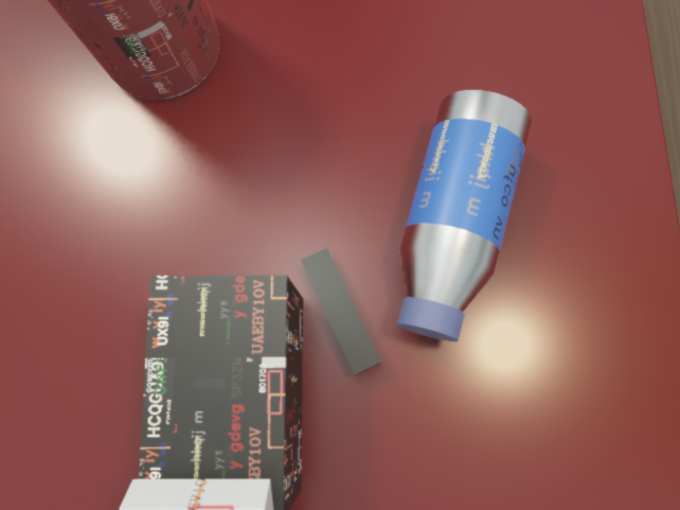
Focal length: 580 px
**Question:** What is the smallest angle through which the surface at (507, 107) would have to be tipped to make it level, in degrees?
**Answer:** 20

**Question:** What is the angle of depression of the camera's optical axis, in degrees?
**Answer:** 77

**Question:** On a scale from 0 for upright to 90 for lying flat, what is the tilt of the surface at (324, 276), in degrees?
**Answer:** 90

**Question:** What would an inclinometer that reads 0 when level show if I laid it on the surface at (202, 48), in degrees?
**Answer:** 90

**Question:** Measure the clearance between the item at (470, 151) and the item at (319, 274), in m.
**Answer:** 0.015

